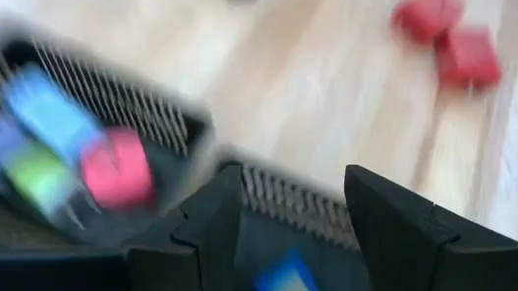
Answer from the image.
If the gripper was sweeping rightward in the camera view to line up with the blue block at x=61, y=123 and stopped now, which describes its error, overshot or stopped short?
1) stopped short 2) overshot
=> 2
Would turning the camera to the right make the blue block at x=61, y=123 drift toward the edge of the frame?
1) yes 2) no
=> 1
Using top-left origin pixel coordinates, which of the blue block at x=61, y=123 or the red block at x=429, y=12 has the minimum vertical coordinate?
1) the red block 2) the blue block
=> 1
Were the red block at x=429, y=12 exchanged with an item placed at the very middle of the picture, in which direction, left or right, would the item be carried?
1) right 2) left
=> 1
